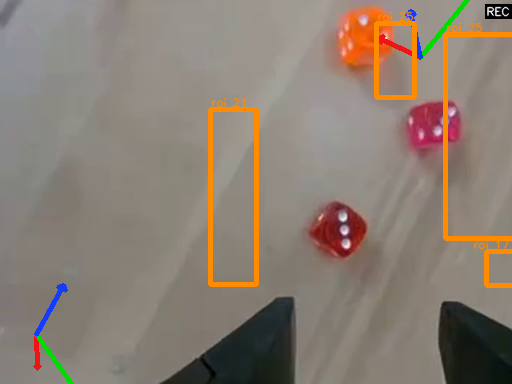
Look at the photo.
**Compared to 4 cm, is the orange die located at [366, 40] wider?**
No

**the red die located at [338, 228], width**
1.7 cm

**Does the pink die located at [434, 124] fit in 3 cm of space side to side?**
Yes

